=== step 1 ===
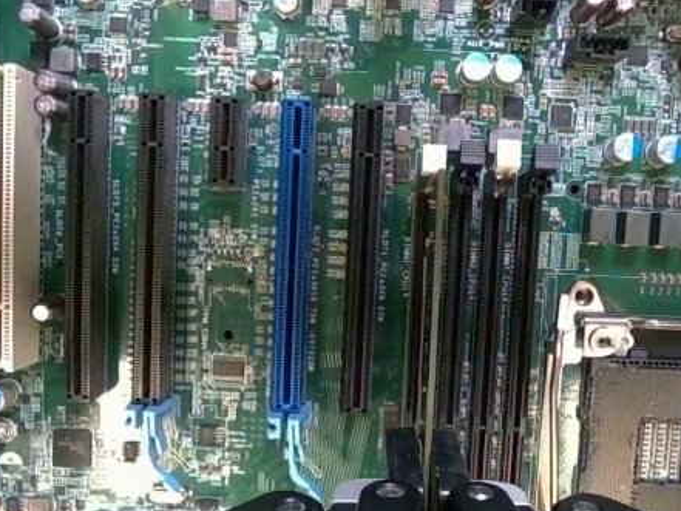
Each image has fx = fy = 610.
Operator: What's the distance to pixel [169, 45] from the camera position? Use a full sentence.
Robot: Pixel [169, 45] is at a depth of 182 mm.
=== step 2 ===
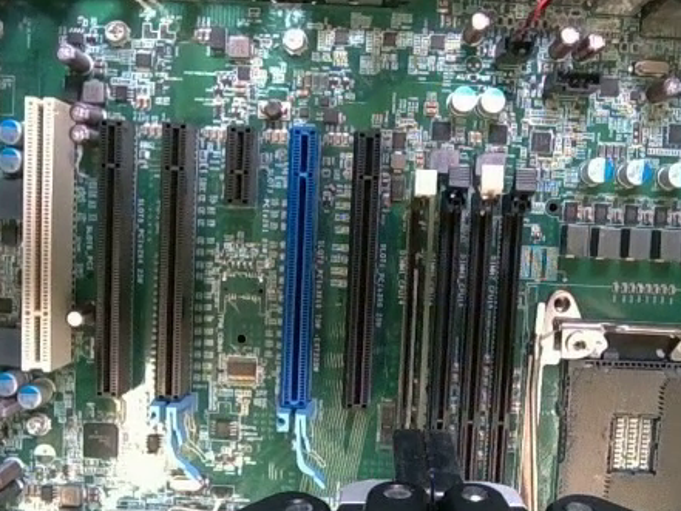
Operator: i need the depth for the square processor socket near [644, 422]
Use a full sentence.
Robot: The square processor socket near [644, 422] sits 199 mm from the camera.
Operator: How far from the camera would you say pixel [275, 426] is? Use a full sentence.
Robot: As far as I can tell, pixel [275, 426] is 205 mm from the camera.
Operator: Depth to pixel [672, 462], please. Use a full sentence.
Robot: From where the picture was taken, pixel [672, 462] is about 199 mm away.
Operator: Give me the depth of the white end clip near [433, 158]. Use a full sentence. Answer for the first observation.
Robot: The range from the camera to the white end clip near [433, 158] is 162 mm.
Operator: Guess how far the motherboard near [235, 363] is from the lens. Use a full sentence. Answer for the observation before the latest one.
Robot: The picture puts the motherboard near [235, 363] at a depth of 184 mm.
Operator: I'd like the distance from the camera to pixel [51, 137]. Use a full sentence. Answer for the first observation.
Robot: The picture puts pixel [51, 137] at a depth of 183 mm.
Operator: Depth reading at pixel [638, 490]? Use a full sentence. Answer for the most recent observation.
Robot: Pixel [638, 490] lies at roughly 199 mm from the camera.
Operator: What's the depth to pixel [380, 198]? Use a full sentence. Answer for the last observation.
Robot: Seen from the camera, pixel [380, 198] lies at a depth of 200 mm.
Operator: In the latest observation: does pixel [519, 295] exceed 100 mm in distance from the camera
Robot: Yes.
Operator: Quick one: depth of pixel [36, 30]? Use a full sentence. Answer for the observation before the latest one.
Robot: Pixel [36, 30] lies at roughly 176 mm from the camera.
